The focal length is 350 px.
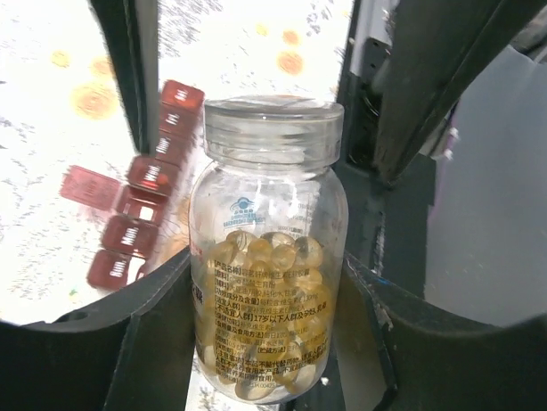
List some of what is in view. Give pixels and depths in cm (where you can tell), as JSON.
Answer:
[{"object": "clear pill bottle", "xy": [266, 250]}, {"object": "containers", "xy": [153, 175], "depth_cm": 29.3}]

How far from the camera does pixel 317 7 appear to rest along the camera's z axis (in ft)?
1.523

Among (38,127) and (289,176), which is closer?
(289,176)

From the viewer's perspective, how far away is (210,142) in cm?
8.9

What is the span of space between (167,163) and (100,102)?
0.319ft

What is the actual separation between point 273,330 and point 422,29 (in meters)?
0.100

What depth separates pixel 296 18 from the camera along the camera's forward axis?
445 mm

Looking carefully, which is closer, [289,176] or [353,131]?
[289,176]

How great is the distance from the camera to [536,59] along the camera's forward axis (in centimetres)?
57.5

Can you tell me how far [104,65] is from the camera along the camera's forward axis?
0.341 meters

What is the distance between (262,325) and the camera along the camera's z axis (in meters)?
0.100

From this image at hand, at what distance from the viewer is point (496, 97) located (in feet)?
1.677

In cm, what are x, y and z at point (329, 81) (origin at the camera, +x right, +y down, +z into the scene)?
(6.7, -14.9, 42.2)

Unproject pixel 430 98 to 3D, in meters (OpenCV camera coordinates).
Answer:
(0.046, -0.031, 0.103)

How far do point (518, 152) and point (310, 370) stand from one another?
0.507 metres

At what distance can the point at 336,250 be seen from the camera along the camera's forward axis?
105mm

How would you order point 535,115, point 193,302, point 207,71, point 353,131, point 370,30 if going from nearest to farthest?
point 193,302 < point 207,71 < point 353,131 < point 370,30 < point 535,115

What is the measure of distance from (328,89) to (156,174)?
23.3 cm
